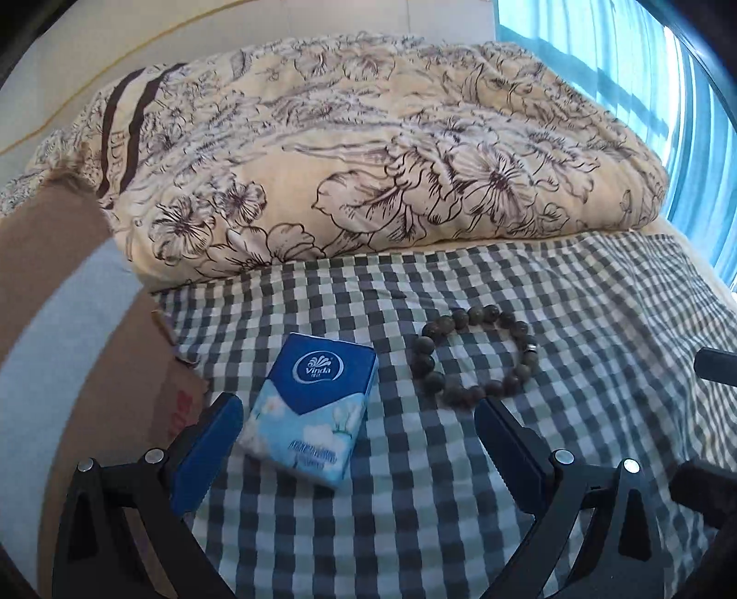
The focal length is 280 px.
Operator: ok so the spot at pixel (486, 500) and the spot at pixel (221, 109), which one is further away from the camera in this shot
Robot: the spot at pixel (221, 109)
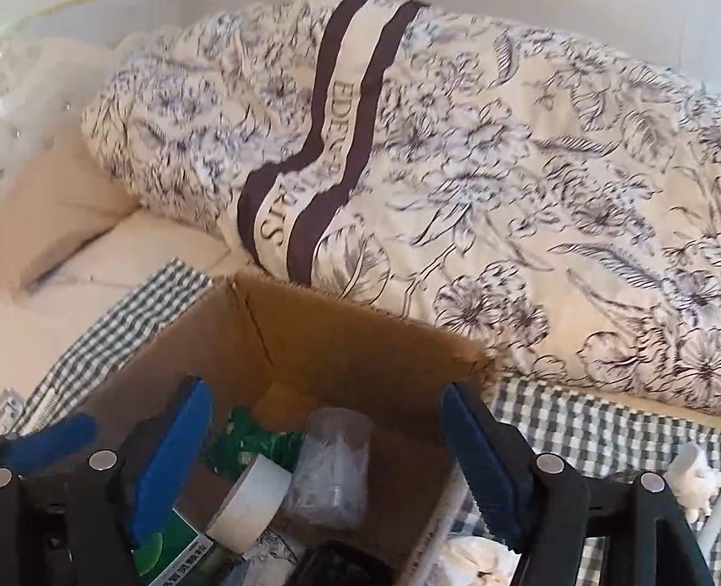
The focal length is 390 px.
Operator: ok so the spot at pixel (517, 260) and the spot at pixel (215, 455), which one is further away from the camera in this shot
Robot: the spot at pixel (517, 260)
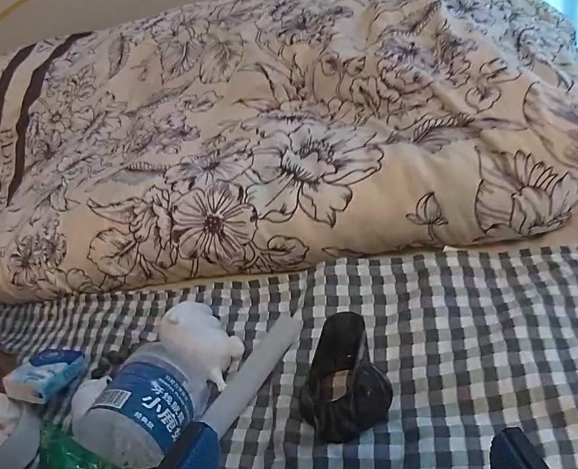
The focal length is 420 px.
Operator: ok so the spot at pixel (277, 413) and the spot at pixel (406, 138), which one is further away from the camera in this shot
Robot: the spot at pixel (406, 138)
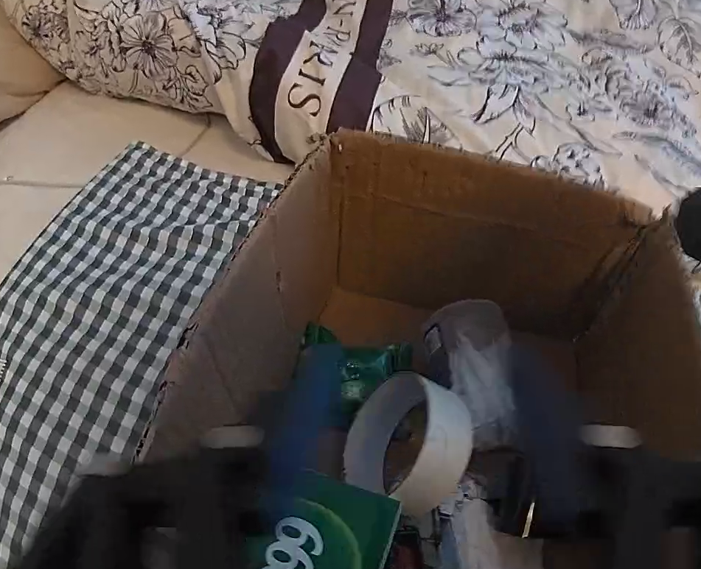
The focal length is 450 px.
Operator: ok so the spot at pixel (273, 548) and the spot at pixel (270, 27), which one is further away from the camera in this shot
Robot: the spot at pixel (270, 27)
